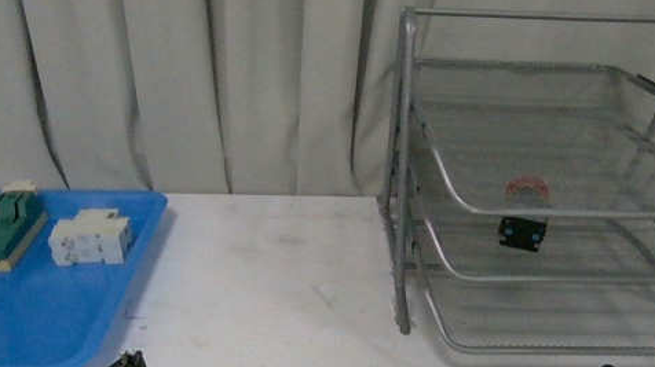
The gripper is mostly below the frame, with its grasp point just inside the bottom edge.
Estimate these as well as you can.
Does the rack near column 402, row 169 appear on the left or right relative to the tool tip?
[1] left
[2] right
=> [2] right
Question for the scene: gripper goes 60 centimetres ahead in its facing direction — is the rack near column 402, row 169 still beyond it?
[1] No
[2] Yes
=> [1] No
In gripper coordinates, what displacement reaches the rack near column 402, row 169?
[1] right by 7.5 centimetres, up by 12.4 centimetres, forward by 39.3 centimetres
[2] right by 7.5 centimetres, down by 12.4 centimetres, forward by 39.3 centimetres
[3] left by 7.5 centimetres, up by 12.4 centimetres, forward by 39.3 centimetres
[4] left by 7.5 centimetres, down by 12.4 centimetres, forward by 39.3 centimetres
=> [2] right by 7.5 centimetres, down by 12.4 centimetres, forward by 39.3 centimetres
